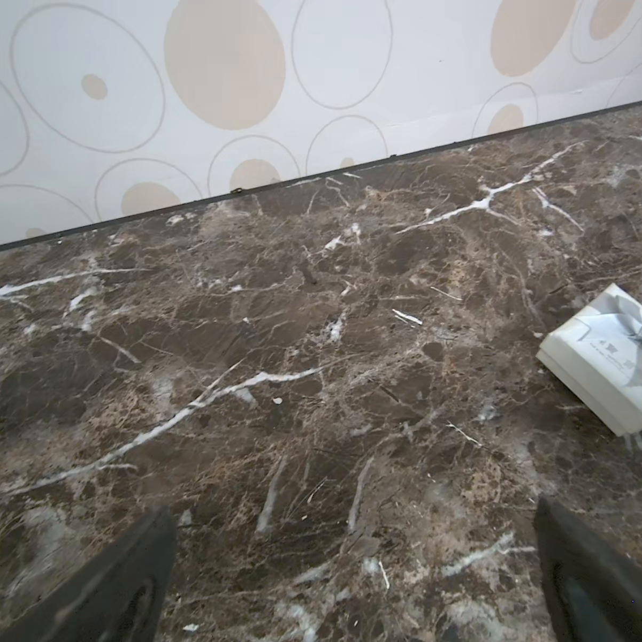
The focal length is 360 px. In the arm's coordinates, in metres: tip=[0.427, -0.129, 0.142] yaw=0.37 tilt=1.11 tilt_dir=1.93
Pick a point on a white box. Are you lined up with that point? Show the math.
White box: at (624, 356)
Going straight down, the gripper lands at: (351, 567)
Error right in the picture ~ 0.176 m
Error up in the picture ~ 0.105 m
Picture right, in the arm's axes = (cos(yaw), sin(yaw)) = (cos(0.37), sin(0.37)) = (0.932, 0.362)
Picture up, in the arm's axes = (-sin(yaw), cos(yaw)) = (-0.362, 0.932)
Move = error right * picture right + error up * picture up = 0.176 * (0.932, 0.362) + 0.105 * (-0.362, 0.932) = (0.126, 0.162) m
New position = tip + move = (0.427, -0.129) + (0.126, 0.162) = (0.553, 0.033) m
Distance to move = sqrt(0.126**2 + 0.162**2) = 0.205 m
Lined up (within 0.02 m)? 0.205 >= 0.02, so no
